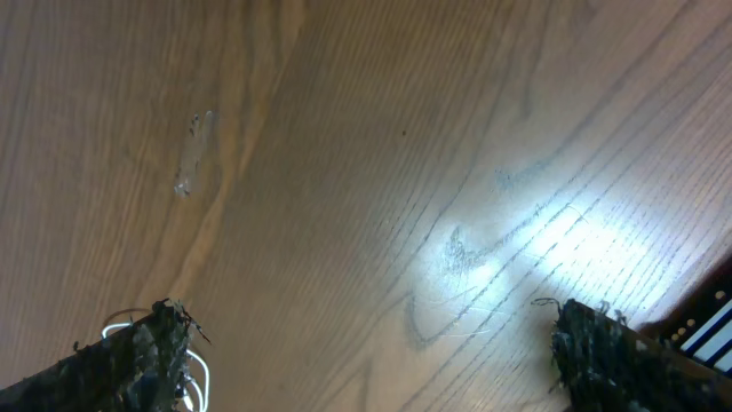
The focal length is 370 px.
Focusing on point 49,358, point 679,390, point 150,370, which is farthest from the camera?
point 49,358

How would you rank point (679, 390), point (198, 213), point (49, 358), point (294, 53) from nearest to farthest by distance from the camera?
point (679, 390), point (294, 53), point (198, 213), point (49, 358)

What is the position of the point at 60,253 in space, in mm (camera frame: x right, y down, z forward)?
(-295, 48, 358)

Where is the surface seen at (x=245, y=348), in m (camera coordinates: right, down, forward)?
(-0.118, 0.145, 0.373)

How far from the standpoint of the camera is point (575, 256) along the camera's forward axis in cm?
30.7

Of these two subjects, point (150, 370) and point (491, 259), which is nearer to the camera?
point (150, 370)

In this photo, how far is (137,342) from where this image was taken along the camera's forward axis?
0.076 meters

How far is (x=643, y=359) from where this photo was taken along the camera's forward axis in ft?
0.223

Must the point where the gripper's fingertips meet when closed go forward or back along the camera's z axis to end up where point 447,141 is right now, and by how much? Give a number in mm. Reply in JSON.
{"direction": "forward", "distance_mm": 191}

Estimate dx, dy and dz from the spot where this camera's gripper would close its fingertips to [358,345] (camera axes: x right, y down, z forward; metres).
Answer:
(-0.004, 0.101, 0.264)

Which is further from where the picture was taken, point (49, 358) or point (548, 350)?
point (49, 358)

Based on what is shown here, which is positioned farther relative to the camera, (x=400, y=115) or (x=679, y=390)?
(x=400, y=115)

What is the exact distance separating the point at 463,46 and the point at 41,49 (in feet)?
1.081

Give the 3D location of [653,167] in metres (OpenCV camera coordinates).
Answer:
(0.220, -0.028, 0.278)

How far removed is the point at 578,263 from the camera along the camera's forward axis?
1.015ft

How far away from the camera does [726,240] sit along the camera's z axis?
0.955ft

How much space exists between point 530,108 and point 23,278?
0.500 meters

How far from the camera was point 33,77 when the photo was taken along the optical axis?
302 mm

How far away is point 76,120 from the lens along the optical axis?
1.019ft

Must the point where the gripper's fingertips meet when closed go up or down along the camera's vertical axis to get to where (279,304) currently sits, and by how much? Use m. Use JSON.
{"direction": "down", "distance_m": 0.060}

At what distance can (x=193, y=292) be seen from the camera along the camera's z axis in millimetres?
357

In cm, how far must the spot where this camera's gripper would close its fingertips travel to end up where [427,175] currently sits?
21.6

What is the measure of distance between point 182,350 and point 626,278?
34.4 cm

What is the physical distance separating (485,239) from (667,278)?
0.508 ft

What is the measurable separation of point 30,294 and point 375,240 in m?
0.363

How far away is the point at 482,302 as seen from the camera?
33.0 cm

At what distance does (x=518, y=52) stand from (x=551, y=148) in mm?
76
